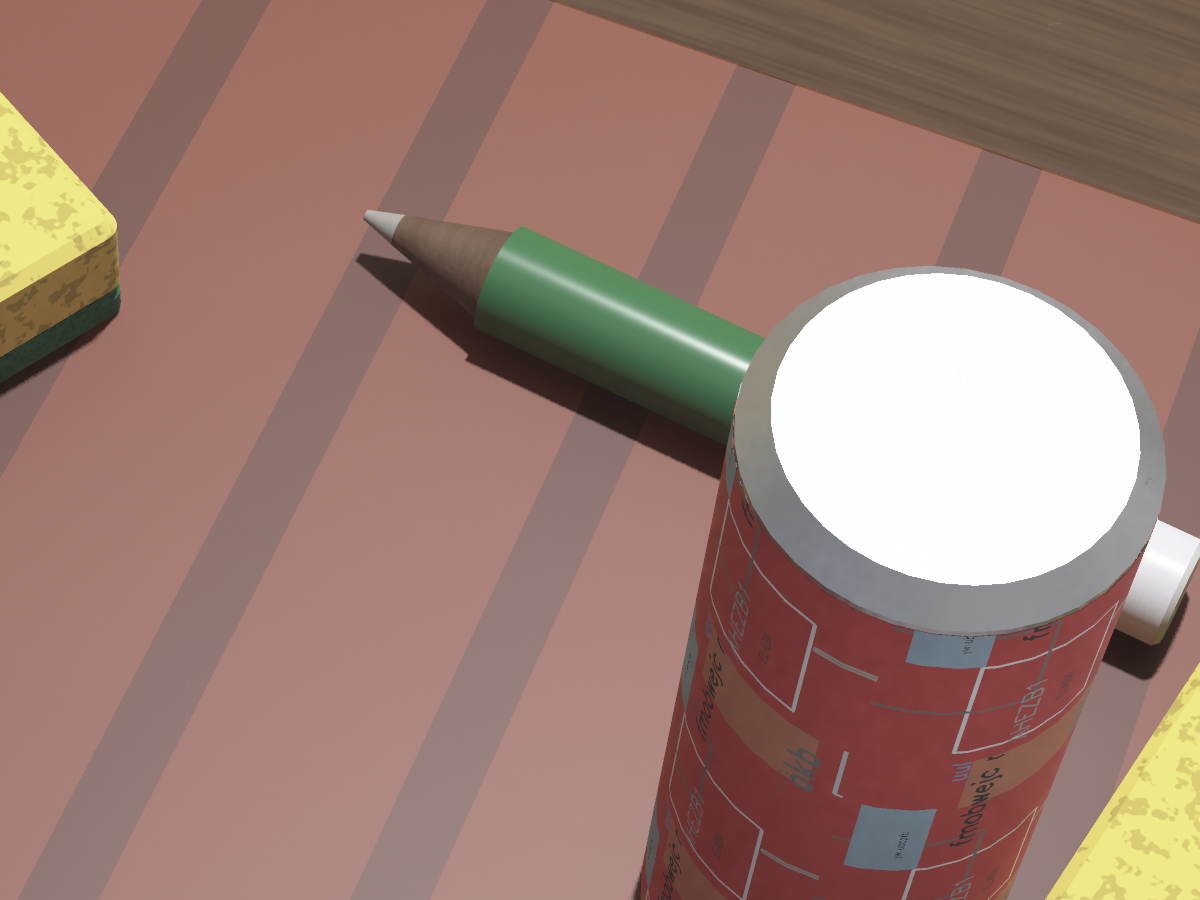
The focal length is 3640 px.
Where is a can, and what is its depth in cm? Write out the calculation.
Pixel: (902, 593)
Opposite edges: (703, 563), (1107, 645)
Apparent size = √((1107 − 703)² + (645 − 563)²) = 412 px
Actual size ≈ 5.2 cm
Distance from the camera = focal length × actual size ÷ apparent size = 3640 × 5.2 ÷ 412 = 45.9 cm
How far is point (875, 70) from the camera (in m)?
1.446
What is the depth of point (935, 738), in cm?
44.9
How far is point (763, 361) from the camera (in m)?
0.444
